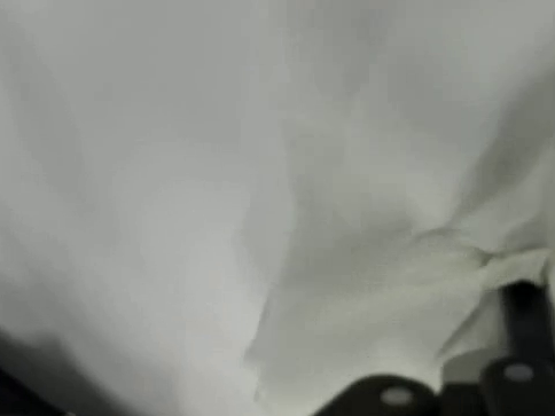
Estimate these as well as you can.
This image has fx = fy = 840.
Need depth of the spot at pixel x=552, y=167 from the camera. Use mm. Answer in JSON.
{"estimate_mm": 154}
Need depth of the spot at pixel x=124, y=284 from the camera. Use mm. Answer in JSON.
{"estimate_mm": 230}
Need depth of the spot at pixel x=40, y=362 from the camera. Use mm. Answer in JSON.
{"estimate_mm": 263}
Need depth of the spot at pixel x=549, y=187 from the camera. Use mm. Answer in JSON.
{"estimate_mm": 155}
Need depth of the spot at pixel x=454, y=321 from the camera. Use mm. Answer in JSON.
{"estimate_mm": 176}
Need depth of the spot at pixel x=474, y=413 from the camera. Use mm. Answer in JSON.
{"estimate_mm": 122}
